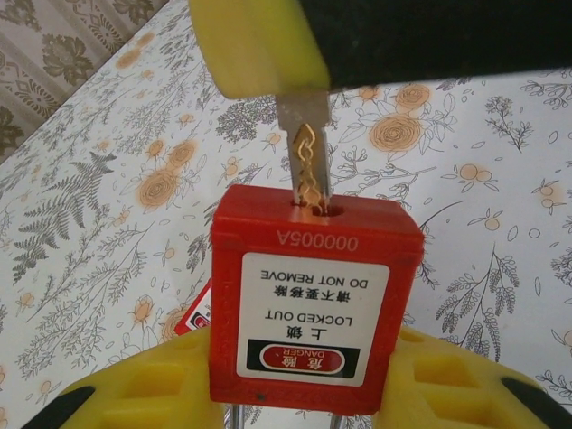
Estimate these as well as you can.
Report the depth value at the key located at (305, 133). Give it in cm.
6.4 cm

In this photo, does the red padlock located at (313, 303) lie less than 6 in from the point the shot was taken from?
yes

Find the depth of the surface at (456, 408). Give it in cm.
5.9 cm

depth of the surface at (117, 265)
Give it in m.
0.303 m

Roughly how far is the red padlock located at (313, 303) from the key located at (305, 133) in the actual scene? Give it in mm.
32 mm

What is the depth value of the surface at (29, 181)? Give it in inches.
16.4 in

